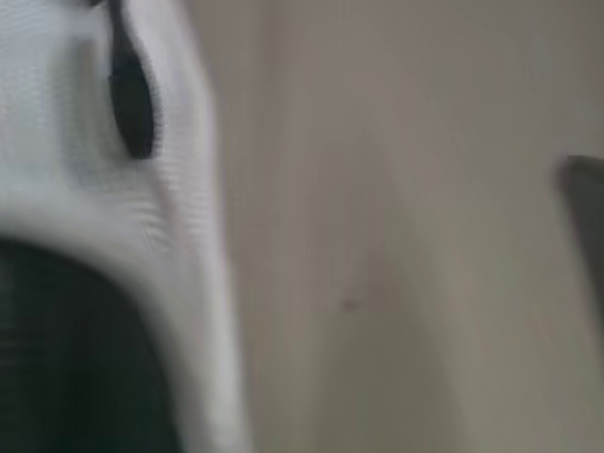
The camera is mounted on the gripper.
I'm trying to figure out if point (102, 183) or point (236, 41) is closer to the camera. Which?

Point (102, 183), I think.

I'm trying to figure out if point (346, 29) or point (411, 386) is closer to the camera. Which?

Point (411, 386), I think.

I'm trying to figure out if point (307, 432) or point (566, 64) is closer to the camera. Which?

Point (307, 432), I think.

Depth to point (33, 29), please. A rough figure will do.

11 centimetres from the camera.

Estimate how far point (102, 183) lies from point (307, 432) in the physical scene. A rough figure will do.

About 5 centimetres, straight-line.

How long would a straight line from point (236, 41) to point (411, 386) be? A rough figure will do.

About 9 centimetres apart.

